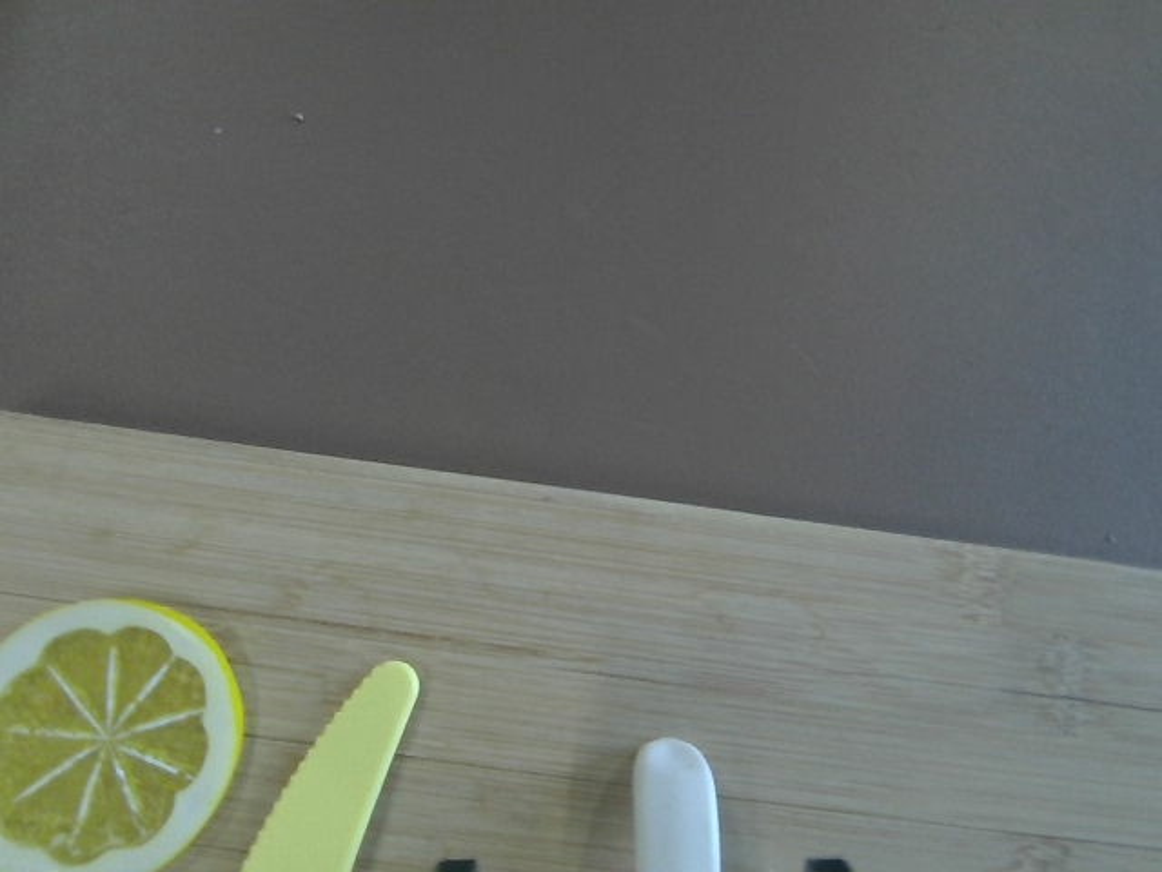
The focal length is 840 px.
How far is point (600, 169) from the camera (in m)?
0.240
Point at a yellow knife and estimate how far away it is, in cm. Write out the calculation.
Position in the image: (313, 831)
Edges: (306, 758), (377, 795)
Size in the image = √((377 - 306)² + (795 - 758)²) = 80 px
Physical size ≈ 1.7 cm
Depth = focal length · physical size / size in the image = 840 · 1.7 / 80 = 17.9 cm
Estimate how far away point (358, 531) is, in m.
0.192
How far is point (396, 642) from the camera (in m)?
0.186
